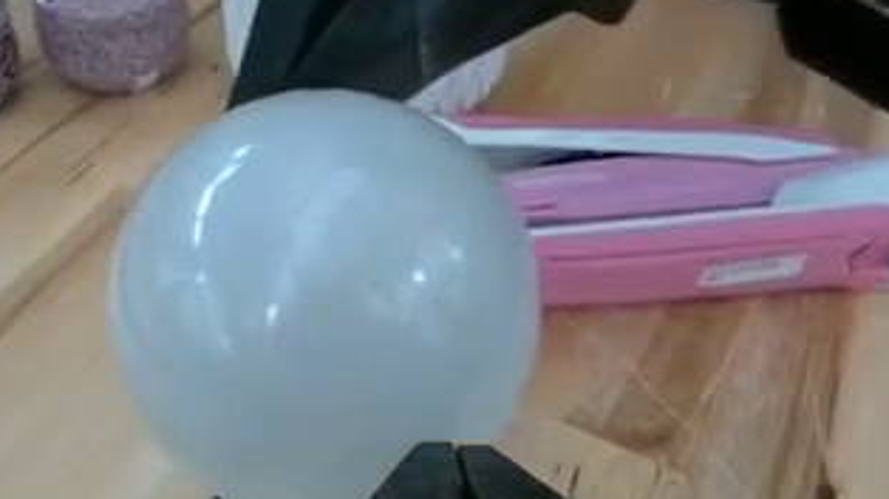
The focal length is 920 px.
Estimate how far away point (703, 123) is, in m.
0.329
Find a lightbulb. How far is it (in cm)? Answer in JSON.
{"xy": [321, 276], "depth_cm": 10.9}
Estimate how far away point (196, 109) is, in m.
0.372
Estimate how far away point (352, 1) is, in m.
0.142
